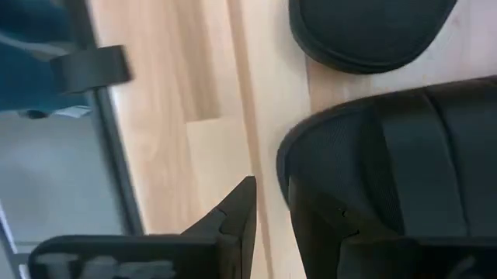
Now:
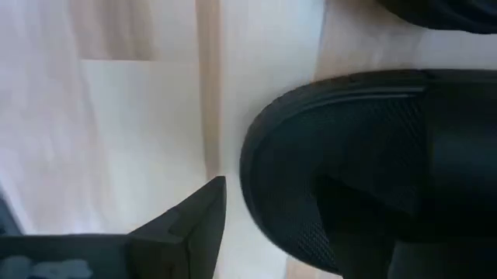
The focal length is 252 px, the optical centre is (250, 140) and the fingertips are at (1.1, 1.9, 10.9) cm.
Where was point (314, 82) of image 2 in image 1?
[311, 113]
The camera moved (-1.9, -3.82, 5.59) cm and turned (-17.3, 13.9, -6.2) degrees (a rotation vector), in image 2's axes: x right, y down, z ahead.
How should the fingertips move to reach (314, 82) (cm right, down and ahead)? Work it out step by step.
In image 1: (311, 113)
Lens distortion: small
Without the rotation = (311, 113) rotated by (17.3, -13.9, 6.2) degrees = (258, 37)
Disparity in x = 258 - 314 = -56 px
Pixels from centre = 258 - 250 = 8 px
Depth = (focal length × move right - pixels from centre × move ahead) / disparity = (252 × (-1.9) - 8 × 5.59) / (-56) = (-478.8 - 44.72) / (-56) = -523.52 / (-56) = 9.3 cm
Right of the camera = (x - centre x) × depth / focal length = (314 - 250) × 9.3 / 252 = 2.4 cm
Down from the camera = (y - centre y) × depth / focal length = (82 - 140) × 9.3 / 252 = -2.1 cm
Offset = (right, down, depth) - fingertips = (2.4, -2.1, 9.3) - (1.1, 1.9, 10.9) = (1.3, -4.0, -1.6) cm
Between the fingers? no
